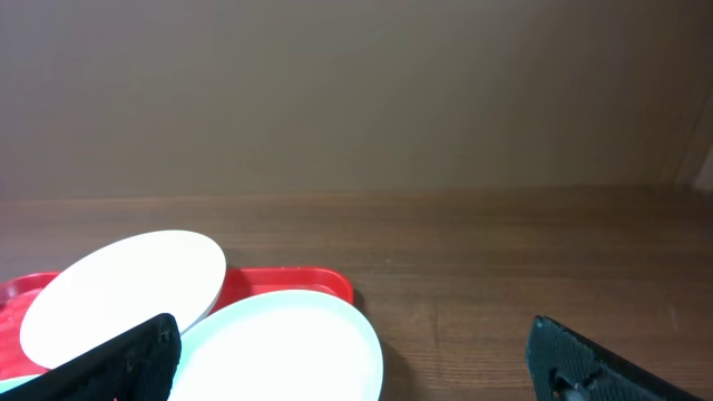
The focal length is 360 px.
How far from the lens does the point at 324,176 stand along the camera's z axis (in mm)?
618

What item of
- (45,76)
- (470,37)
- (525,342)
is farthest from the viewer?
(45,76)

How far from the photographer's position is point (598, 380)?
68mm

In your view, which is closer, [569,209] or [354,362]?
[354,362]

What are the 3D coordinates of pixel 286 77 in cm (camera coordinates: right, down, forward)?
(-10.0, -18.4, 54.5)

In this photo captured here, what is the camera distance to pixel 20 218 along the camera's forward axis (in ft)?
1.934

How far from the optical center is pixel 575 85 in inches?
20.86

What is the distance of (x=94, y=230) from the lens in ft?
1.778

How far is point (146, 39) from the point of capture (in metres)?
0.529

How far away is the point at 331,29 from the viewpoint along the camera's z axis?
1.679ft

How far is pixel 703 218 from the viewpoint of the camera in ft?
1.611

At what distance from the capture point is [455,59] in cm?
52.2

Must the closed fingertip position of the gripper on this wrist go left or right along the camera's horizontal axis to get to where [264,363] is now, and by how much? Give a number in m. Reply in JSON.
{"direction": "left", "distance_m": 0.074}

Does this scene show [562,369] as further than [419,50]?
No

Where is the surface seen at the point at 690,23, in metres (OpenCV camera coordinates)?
(0.456, -0.237, 0.487)

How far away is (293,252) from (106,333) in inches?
8.24

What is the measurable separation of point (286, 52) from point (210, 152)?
0.695 ft

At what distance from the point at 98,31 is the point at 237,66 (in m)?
0.208

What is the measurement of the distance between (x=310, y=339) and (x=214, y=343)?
8.4 centimetres

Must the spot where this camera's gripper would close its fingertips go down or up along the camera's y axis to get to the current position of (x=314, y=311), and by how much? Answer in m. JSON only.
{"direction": "down", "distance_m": 0.068}

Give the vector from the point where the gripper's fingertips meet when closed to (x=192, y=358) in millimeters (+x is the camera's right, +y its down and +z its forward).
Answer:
(-135, 99, 207)

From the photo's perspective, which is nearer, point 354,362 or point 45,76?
point 354,362

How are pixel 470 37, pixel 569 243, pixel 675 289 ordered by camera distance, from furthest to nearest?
pixel 470 37 > pixel 569 243 > pixel 675 289

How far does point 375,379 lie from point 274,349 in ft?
0.331

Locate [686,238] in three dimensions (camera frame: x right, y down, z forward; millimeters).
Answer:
(418, 50, 449)

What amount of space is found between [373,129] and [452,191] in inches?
6.68

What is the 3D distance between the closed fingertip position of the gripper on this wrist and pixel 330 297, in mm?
241
